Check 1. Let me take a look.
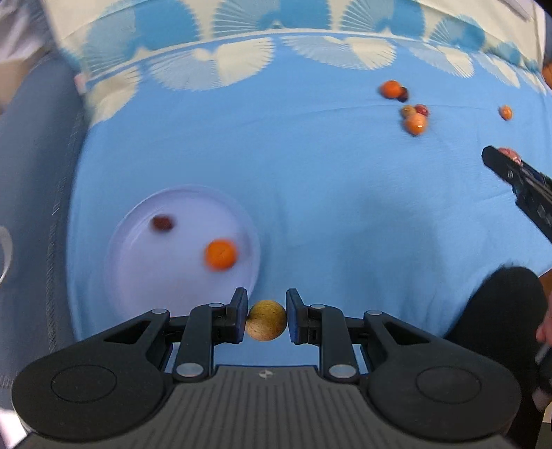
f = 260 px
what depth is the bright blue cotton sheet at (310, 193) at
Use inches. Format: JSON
{"estimate_in": 13.5}
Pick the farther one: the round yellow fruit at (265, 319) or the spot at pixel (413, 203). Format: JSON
{"estimate": "spot at pixel (413, 203)"}
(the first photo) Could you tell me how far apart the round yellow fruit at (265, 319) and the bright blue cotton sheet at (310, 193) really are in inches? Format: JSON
{"estimate_in": 9.5}
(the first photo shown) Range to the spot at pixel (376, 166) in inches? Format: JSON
{"estimate_in": 14.1}
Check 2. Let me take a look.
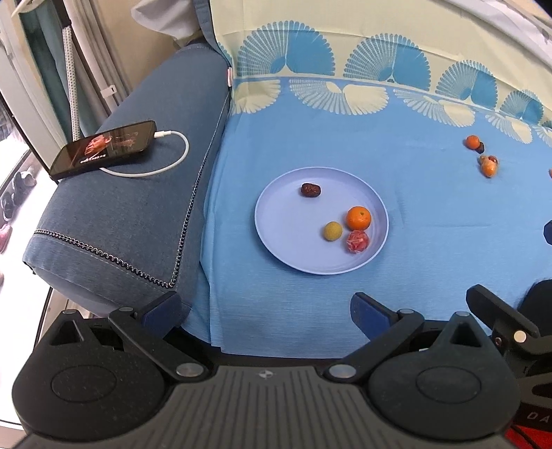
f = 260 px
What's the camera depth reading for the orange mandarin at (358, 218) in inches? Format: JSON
{"estimate_in": 14.3}
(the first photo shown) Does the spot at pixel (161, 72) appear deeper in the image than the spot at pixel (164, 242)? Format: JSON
{"estimate": true}
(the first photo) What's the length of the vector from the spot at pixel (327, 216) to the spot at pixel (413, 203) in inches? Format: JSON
{"estimate_in": 5.2}
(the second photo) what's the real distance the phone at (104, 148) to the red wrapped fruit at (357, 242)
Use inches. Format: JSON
{"estimate_in": 14.4}
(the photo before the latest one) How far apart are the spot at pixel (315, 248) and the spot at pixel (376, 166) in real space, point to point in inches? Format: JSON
{"estimate_in": 6.3}
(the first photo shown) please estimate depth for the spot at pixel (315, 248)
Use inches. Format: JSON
{"estimate_in": 12.3}
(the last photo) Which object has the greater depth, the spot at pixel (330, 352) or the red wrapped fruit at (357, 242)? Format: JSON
{"estimate": "red wrapped fruit at (357, 242)"}
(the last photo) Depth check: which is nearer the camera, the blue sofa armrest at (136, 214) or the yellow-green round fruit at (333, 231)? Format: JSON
{"estimate": "blue sofa armrest"}
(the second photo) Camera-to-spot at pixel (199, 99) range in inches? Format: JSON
{"estimate_in": 17.7}
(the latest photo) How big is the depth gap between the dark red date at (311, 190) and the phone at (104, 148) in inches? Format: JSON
{"estimate_in": 5.3}
